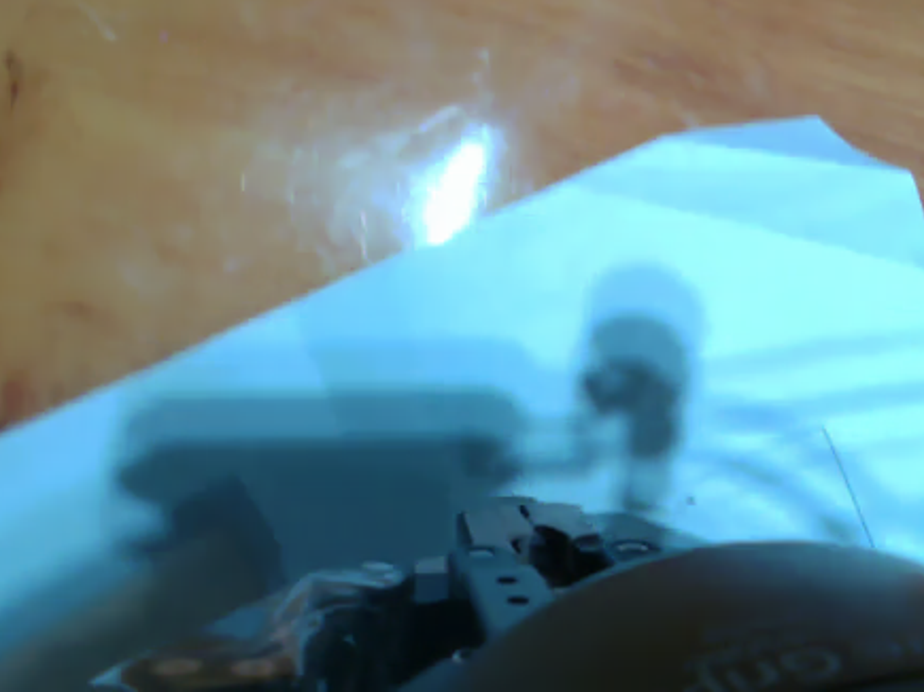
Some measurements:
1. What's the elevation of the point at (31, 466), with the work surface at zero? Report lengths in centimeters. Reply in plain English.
Measured up from the work surface, the point at (31, 466) is at 0 centimetres.
